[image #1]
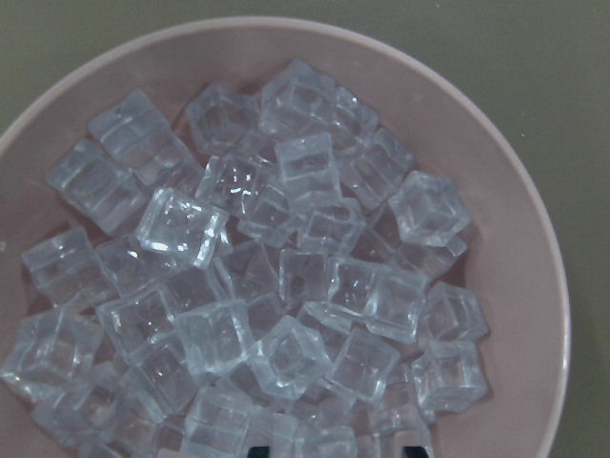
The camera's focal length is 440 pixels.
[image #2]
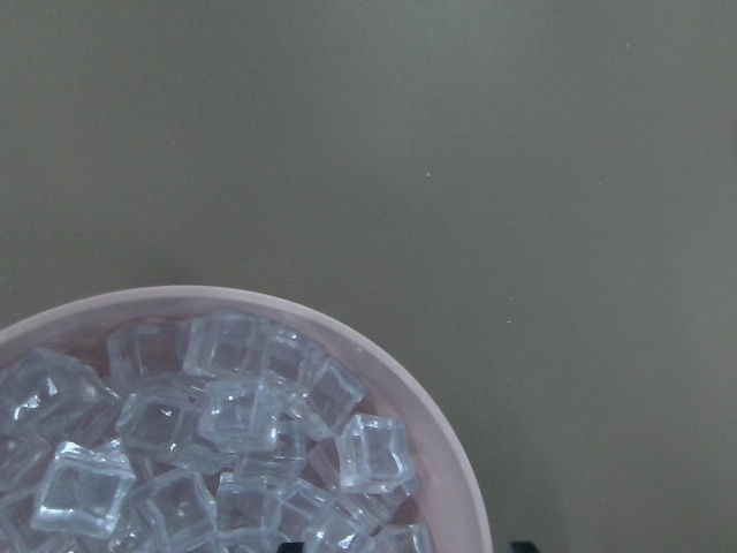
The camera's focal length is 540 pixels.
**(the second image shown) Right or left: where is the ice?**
left

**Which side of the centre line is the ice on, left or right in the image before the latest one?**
left

